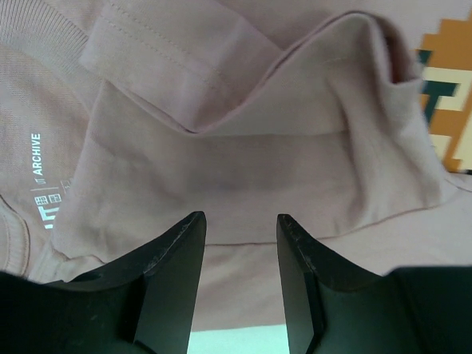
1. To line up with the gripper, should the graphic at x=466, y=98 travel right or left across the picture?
Left
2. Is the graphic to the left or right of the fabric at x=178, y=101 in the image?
Right
